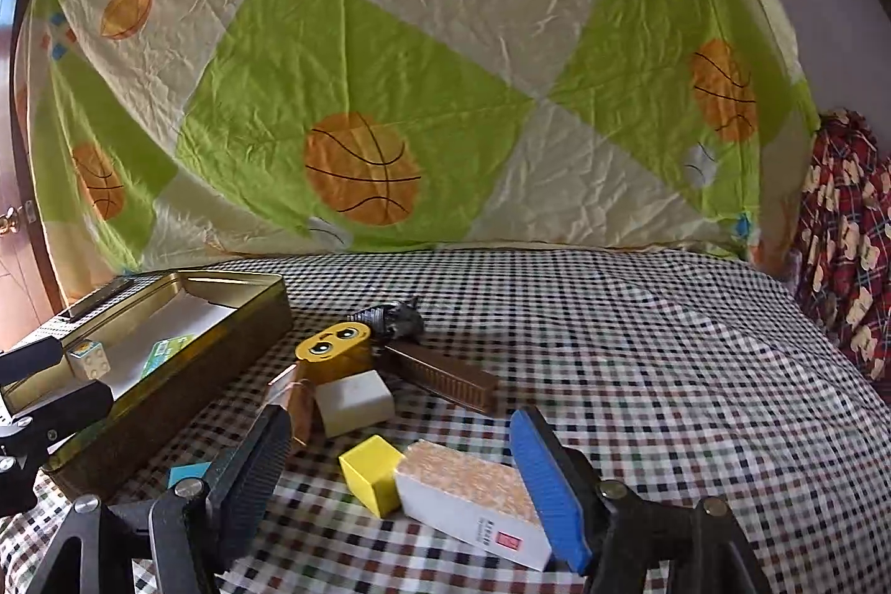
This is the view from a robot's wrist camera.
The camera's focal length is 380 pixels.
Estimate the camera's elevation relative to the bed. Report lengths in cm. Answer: 17.2 cm.
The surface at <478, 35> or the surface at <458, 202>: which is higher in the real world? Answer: The surface at <478, 35>.
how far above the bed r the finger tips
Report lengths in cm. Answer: 8.2 cm.
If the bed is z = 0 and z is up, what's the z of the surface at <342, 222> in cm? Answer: 5.6 cm.
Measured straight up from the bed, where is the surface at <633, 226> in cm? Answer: 4.6 cm.
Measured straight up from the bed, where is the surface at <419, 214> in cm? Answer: 6.1 cm.
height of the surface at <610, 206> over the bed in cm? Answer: 7.1 cm.
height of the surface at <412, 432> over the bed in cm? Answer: 0.0 cm.
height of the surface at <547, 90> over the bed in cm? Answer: 22.3 cm.
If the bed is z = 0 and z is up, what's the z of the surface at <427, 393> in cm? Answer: 0.0 cm.
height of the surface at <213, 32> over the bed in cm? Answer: 37.7 cm.
